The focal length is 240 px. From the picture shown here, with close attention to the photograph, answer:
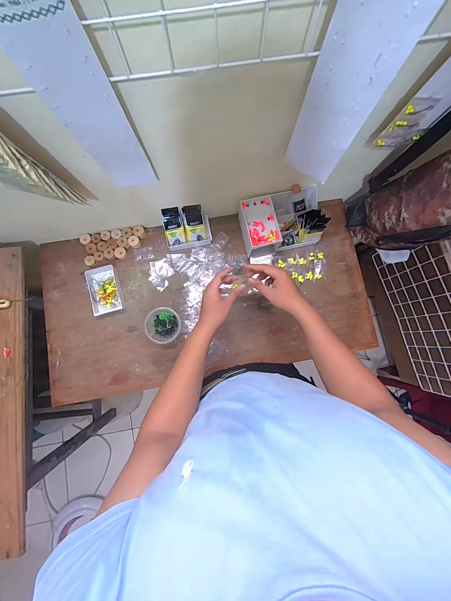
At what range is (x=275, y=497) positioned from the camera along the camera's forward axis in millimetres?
201

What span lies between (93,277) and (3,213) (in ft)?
0.93

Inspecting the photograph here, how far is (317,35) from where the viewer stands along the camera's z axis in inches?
12.56

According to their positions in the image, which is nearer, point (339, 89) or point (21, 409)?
point (339, 89)

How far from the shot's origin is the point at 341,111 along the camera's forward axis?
359 millimetres

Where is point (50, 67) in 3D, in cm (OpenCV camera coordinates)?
(-20.4, -27.2, 27.6)

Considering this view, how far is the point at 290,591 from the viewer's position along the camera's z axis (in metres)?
0.15

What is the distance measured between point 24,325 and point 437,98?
102.2 centimetres

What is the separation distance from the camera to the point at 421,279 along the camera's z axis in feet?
2.77

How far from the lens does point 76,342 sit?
2.325 ft

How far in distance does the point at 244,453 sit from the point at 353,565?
0.373ft

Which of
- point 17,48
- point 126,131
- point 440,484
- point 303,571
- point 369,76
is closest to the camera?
point 303,571

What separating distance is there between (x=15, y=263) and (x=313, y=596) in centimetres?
86.7

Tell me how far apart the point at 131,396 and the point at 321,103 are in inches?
51.09

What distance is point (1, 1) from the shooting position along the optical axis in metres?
0.22

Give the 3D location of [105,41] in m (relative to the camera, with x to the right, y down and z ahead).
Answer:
(-0.149, -0.322, 0.294)

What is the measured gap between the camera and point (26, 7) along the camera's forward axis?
0.23 meters

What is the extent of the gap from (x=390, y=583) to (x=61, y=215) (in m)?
0.92

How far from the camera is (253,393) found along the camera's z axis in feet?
1.27

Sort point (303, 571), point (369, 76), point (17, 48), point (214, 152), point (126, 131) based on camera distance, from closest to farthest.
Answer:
point (303, 571)
point (17, 48)
point (369, 76)
point (126, 131)
point (214, 152)

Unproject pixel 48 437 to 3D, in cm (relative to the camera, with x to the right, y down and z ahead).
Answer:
(-92.8, 71.8, 124.1)

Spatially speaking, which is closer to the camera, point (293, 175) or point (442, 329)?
point (293, 175)

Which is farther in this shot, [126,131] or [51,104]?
[126,131]
